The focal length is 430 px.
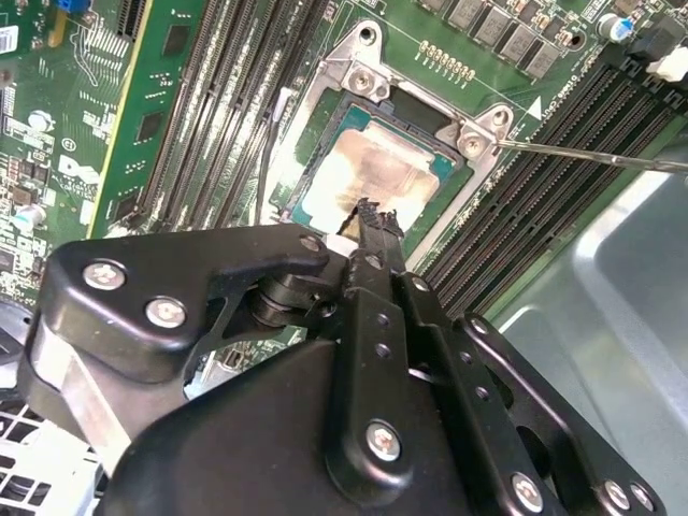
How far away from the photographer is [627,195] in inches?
6.70

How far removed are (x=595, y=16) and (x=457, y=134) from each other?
2.15 inches

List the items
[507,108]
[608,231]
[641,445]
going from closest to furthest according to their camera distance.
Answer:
[641,445] → [507,108] → [608,231]

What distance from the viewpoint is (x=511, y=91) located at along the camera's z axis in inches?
5.85

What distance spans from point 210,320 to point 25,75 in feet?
0.413

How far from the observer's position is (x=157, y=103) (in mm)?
137

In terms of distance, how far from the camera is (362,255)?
123mm

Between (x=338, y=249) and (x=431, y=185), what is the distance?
5.0 cm

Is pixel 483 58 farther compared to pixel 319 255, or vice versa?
pixel 483 58

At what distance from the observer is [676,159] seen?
15.9 centimetres

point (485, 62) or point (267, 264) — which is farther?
point (485, 62)

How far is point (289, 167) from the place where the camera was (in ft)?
0.541

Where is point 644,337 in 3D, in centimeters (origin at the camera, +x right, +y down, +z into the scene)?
(10.2, 2.7, 14.2)

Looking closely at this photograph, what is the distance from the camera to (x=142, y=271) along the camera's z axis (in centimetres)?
7.3

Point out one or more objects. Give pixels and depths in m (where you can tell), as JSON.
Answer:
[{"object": "cpu", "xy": [387, 173], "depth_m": 0.159}, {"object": "thin metal rod", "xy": [602, 160]}, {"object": "green board", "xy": [141, 97], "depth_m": 0.127}, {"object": "silvery bracket", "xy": [360, 79], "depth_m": 0.144}]

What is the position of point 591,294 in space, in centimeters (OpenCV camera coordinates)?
(9.9, 1.5, 16.8)

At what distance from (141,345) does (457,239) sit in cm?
14.6

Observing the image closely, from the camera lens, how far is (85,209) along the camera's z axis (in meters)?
0.179
